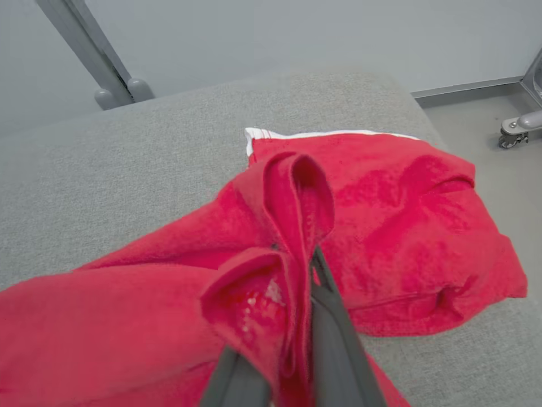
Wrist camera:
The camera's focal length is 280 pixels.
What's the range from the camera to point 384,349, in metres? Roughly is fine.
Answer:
0.17 metres
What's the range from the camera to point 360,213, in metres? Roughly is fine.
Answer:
0.16 metres
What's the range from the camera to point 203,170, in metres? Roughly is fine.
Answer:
0.26 metres
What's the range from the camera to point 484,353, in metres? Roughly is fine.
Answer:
0.17 metres
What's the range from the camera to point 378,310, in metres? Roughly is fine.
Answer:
0.16 metres
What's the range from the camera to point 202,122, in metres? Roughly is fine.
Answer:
0.29 metres
